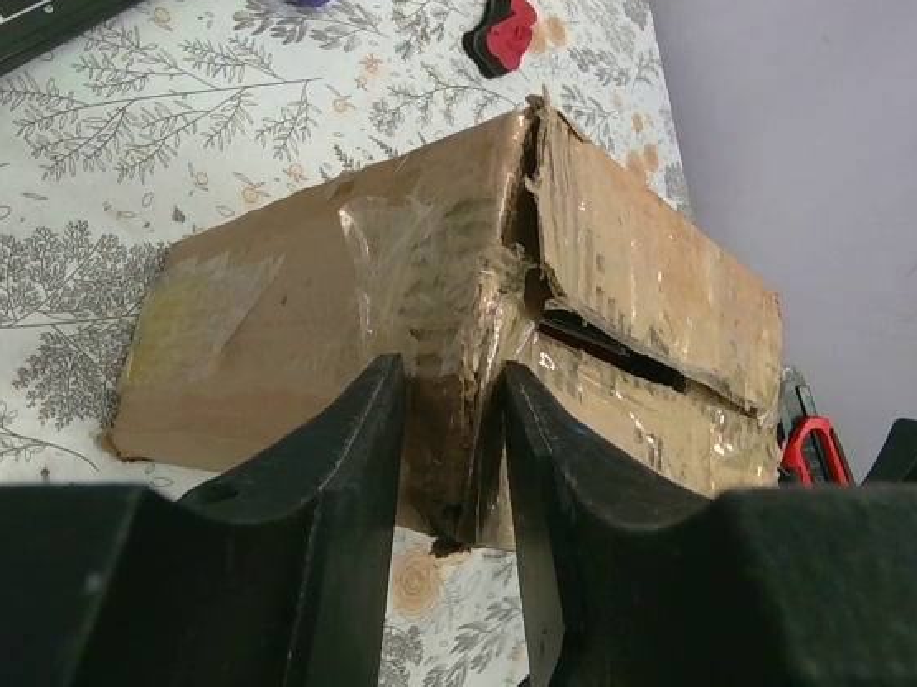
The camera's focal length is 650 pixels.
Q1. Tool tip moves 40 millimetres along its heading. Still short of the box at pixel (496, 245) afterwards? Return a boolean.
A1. false

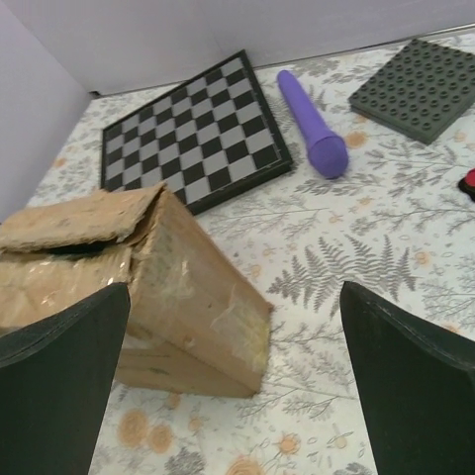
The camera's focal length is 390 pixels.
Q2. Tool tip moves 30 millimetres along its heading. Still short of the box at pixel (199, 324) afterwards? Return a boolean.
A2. true

